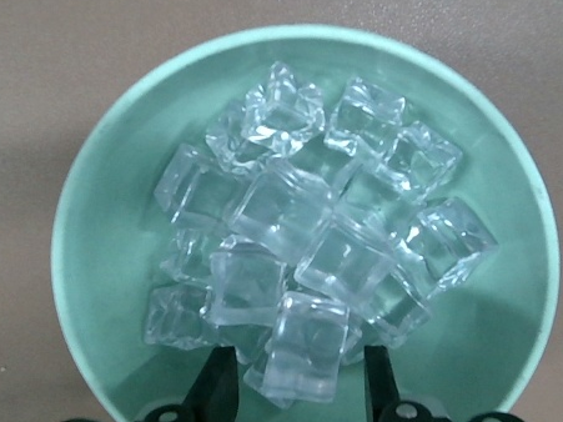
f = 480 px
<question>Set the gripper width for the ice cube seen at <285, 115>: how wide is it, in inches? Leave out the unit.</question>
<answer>0.9</answer>
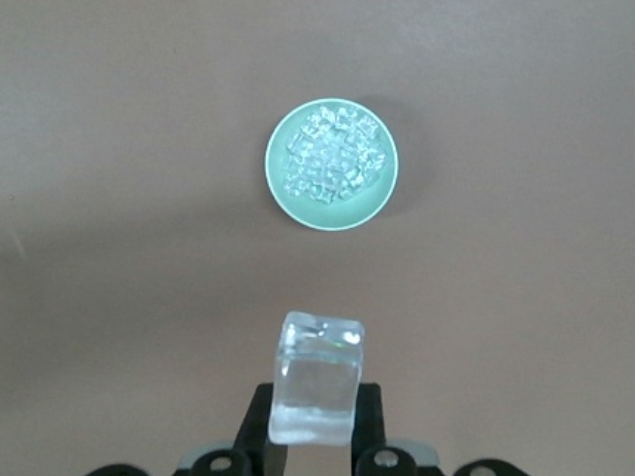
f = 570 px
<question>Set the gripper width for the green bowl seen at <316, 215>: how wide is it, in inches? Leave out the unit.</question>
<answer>5.3</answer>
